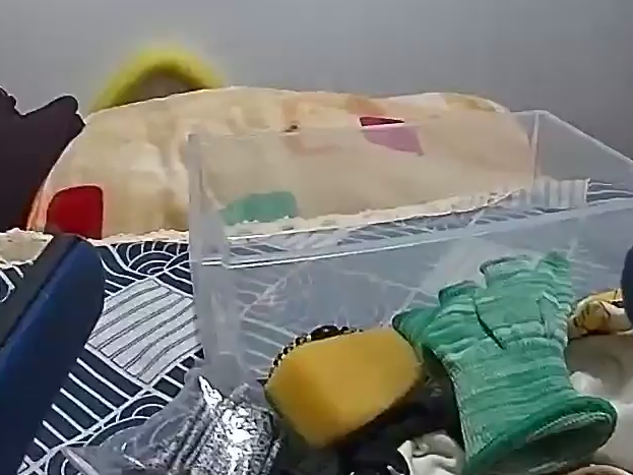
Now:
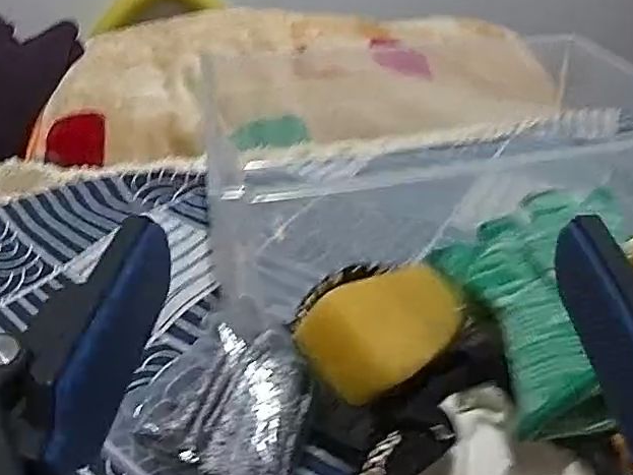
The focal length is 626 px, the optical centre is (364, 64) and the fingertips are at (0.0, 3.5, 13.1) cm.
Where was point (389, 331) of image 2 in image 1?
[349, 384]
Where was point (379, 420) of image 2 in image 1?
[343, 463]
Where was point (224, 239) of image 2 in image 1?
[205, 303]
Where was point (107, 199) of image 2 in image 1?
[103, 267]
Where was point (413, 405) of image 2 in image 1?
[367, 448]
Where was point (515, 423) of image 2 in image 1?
[462, 466]
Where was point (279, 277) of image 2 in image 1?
[260, 337]
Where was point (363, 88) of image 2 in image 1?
[352, 164]
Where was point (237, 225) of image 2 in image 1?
[217, 290]
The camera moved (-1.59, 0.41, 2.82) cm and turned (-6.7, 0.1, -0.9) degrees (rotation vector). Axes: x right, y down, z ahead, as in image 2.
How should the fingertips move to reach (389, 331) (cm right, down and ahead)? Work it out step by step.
Same point in image 1: (349, 384)
Lens distortion: too large to triangulate
Depth by eye: about 19.2 cm
Right of the camera: about 0.8 cm
Down from the camera: about 8.8 cm
Offset = (right, down, depth) - fingertips = (0.8, 8.8, 19.2) - (0.0, 3.5, 13.1) = (0.8, 5.3, 6.1) cm
Would the fingertips close on that exact spot? no
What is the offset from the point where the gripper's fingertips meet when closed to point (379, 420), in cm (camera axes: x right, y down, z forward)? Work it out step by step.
Same point in image 1: (343, 463)
Lens distortion: too large to triangulate
Depth by eye: about 18.7 cm
Right of the camera: about 0.5 cm
Down from the camera: about 12.0 cm
Offset = (right, down, depth) - fingertips = (0.5, 12.0, 18.7) - (0.0, 3.5, 13.1) = (0.5, 8.5, 5.6) cm
Would the fingertips close on that exact spot? no
